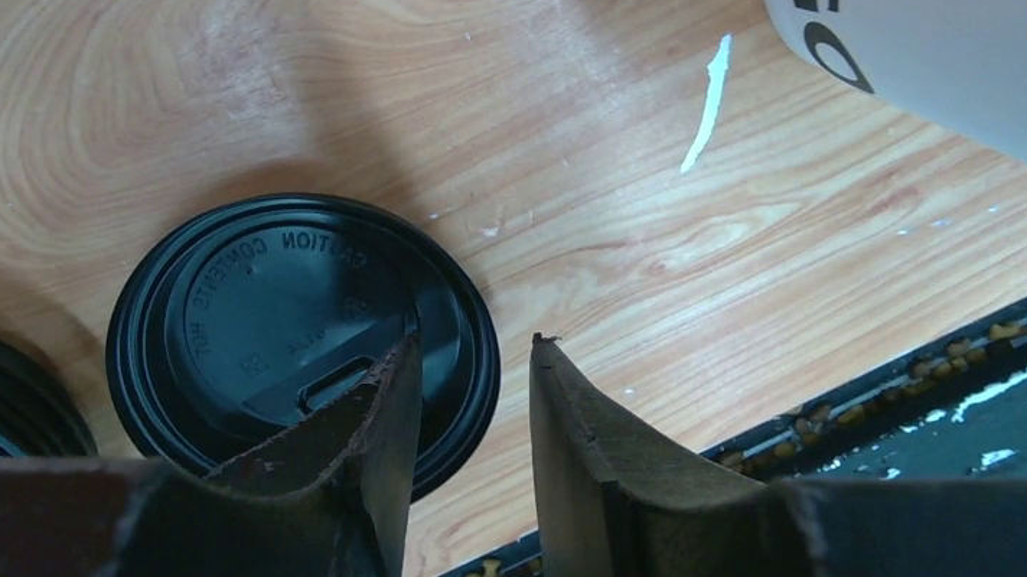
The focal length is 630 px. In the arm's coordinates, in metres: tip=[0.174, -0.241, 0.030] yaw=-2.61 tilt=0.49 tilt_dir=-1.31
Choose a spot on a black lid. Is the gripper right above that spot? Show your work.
Black lid: pixel (293, 282)
Going straight down, the gripper lands at: (468, 325)
Gap right in the image ≈ -0.044 m
Gap up in the image ≈ 0.013 m
Image right, in the arm's axes = (cos(yaw), sin(yaw)) = (cos(-2.61), sin(-2.61)) = (-0.862, -0.507)
Image up, in the arm's axes = (-sin(yaw), cos(yaw)) = (0.507, -0.862)
Move = gap right × image right + gap up × image up = -0.044 × (-0.862, -0.507) + 0.013 × (0.507, -0.862) = (0.045, 0.011) m
Goal = tip + move = (0.174, -0.241) + (0.045, 0.011) = (0.219, -0.230) m
Length of the move = √(0.045² + 0.011²) = 0.046 m
Lined up (within 0.02 m)? 0.046 ≥ 0.02, so no
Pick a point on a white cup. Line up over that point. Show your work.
White cup: pixel (931, 10)
Going straight down, the gripper lands at: (468, 325)
Gap right in the image ≈ 0.062 m
Gap up in the image ≈ 0.077 m
Image right, in the arm's axes = (cos(yaw), sin(yaw)) = (cos(-2.61), sin(-2.61)) = (-0.862, -0.507)
Image up, in the arm's axes = (-sin(yaw), cos(yaw)) = (0.507, -0.862)
Move = gap right × image right + gap up × image up = 0.062 × (-0.862, -0.507) + 0.077 × (0.507, -0.862) = (-0.014, -0.098) m
Goal = tip + move = (0.174, -0.241) + (-0.014, -0.098) = (0.160, -0.339) m
Length of the move = √((-0.014)² + (-0.098)²) = 0.099 m
Lined up already (within 0.02 m)? 0.099 ≥ 0.02, so no
